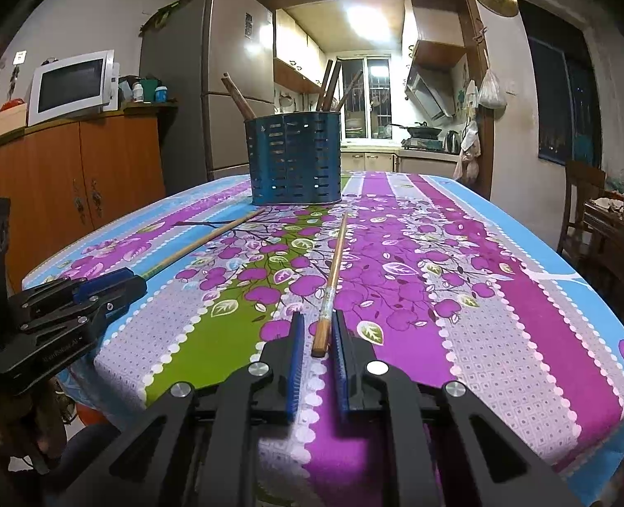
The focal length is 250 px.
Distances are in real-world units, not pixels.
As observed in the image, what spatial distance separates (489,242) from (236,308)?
252 millimetres

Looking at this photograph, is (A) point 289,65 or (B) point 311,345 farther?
(A) point 289,65

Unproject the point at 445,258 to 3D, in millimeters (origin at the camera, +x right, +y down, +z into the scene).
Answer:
(114, 4, 195)

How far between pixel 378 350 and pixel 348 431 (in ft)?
0.15

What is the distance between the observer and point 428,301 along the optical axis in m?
0.14

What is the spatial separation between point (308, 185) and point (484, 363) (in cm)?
32.1

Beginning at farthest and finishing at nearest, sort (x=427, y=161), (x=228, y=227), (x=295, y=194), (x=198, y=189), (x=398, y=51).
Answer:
(x=398, y=51) > (x=427, y=161) > (x=198, y=189) > (x=295, y=194) > (x=228, y=227)

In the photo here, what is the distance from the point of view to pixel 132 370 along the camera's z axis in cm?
9.9

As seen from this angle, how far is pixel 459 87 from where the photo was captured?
148.3 cm

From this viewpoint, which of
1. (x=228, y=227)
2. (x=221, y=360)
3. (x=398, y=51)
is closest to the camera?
(x=221, y=360)

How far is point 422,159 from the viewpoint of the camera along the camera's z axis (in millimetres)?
1511

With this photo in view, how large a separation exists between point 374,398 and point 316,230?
216mm

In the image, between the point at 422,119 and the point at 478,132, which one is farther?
the point at 422,119

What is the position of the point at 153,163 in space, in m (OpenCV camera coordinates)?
(-0.699, -0.399, 0.911)

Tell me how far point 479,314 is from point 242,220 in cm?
28.0

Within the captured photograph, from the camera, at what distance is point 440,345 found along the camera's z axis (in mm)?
110

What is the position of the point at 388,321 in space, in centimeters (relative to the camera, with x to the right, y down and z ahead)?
(4.3, 3.7, 13.3)

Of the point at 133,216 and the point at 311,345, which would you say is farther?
the point at 133,216

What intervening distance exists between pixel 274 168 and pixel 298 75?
2.56 m

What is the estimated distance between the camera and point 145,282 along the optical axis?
16.7 cm

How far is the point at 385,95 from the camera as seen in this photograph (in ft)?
9.92

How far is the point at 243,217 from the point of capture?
32.6 centimetres

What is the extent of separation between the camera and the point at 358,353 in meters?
0.09
